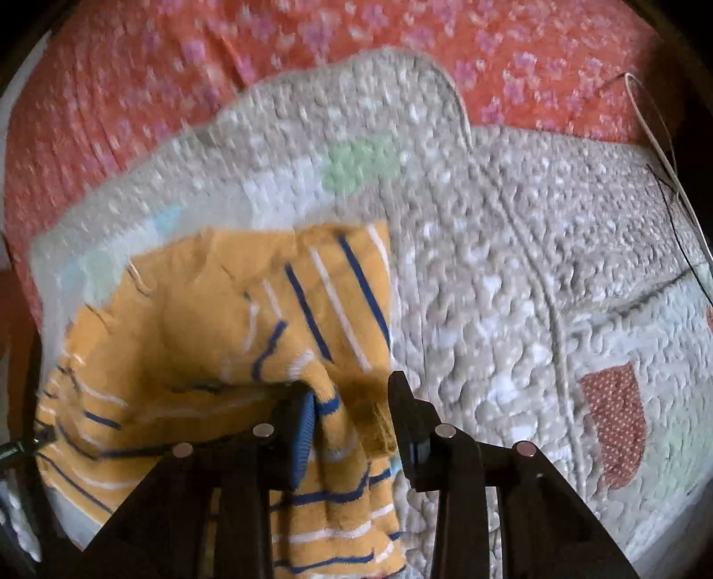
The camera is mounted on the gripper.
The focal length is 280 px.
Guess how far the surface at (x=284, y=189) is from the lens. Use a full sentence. The depth of the surface at (x=284, y=189) is 27.2 centimetres.
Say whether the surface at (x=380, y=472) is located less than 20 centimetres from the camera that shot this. Yes
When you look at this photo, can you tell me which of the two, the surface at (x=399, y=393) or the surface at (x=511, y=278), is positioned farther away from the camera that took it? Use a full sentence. When the surface at (x=399, y=393) and the surface at (x=511, y=278) are compared by camera distance, the farther is the surface at (x=511, y=278).
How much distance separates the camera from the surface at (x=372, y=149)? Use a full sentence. The surface at (x=372, y=149) sits 24.7 centimetres from the camera.
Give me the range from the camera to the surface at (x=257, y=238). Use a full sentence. Seen from the camera, the surface at (x=257, y=238) lies at a depth of 23.4 centimetres.
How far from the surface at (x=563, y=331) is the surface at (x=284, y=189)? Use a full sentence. In the real scene, the surface at (x=284, y=189) and the surface at (x=563, y=331) are separated by 29.2 centimetres, point to point.
